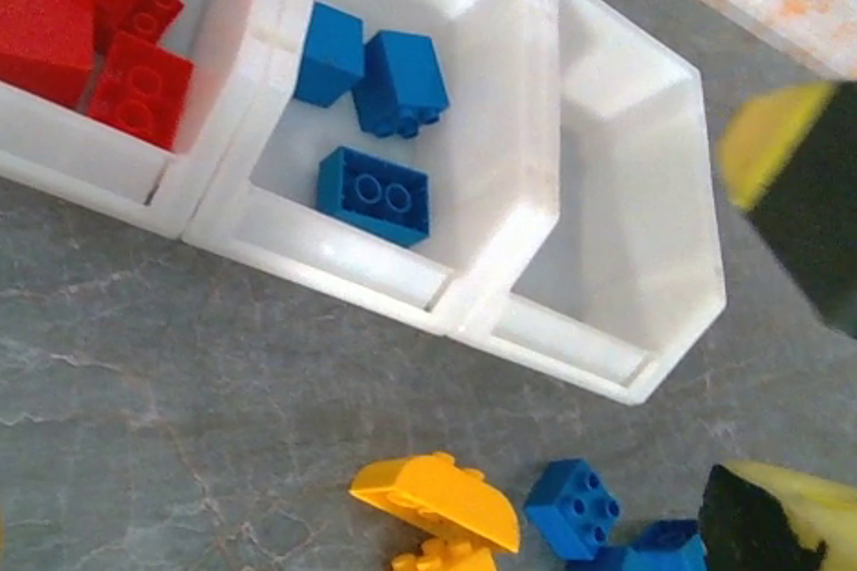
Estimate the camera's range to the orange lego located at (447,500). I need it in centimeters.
Along the camera's viewing axis, the orange lego located at (447,500) is 27.3 cm out.

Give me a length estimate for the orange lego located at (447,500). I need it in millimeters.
Tip to tip, the orange lego located at (447,500) measures about 63 mm.

